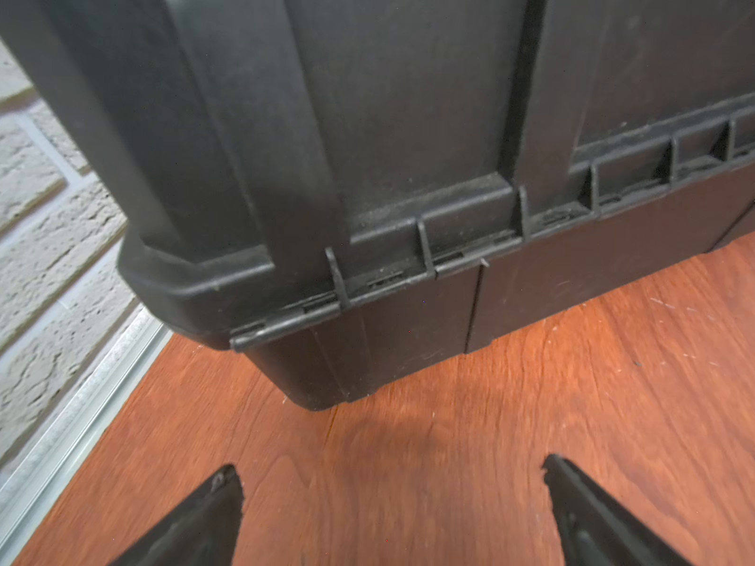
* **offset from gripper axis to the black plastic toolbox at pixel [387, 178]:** Left 0.3 cm, up 7.5 cm.
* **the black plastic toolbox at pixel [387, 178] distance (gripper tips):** 8.0 cm.
